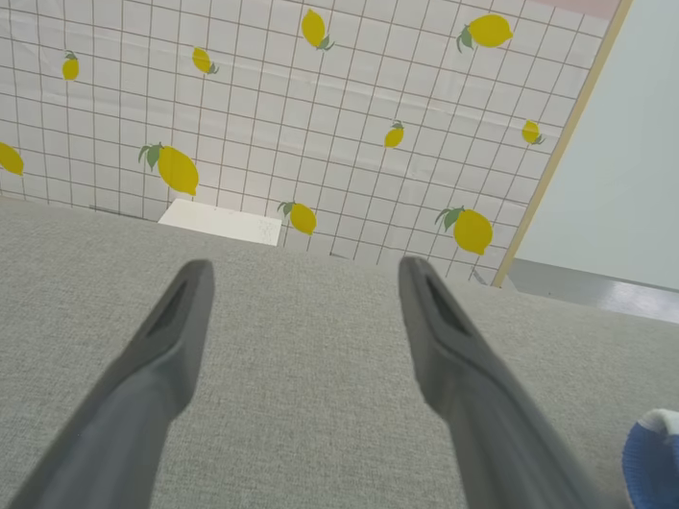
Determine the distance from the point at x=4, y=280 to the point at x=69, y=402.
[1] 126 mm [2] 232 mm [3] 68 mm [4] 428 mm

1

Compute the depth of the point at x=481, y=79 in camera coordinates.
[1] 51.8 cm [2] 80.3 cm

2

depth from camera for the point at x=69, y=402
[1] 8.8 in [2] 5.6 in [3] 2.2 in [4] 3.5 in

1

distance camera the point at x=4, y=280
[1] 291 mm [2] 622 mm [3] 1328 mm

1

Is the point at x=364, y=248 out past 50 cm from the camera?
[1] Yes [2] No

1

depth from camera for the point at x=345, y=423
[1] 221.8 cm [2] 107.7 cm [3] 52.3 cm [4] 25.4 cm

4

